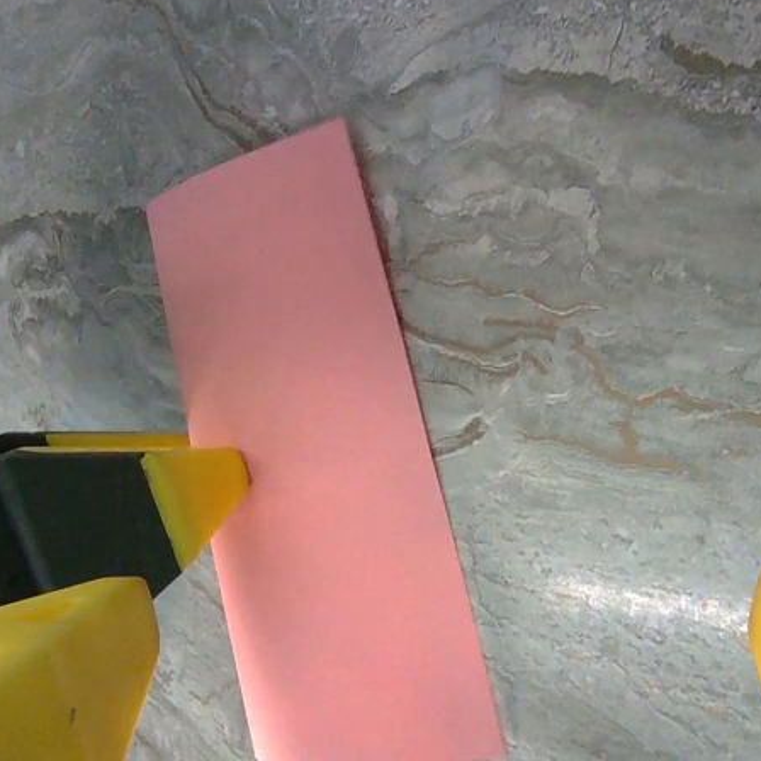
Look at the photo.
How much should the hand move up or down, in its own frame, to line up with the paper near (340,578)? 8.4 cm down.
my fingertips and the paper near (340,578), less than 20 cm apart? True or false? True.
